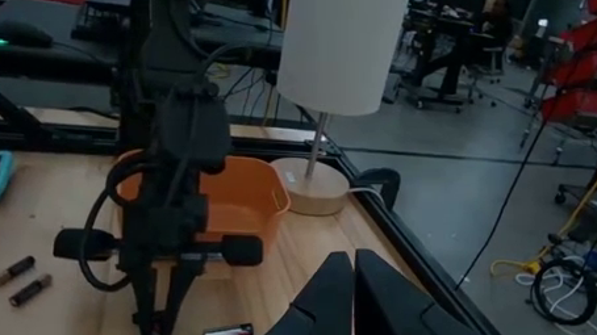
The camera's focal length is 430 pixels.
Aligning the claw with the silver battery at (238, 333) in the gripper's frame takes 7 cm left and 22 cm down.
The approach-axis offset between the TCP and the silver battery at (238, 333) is 25 cm.
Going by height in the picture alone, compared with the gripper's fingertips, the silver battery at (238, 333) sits lower.
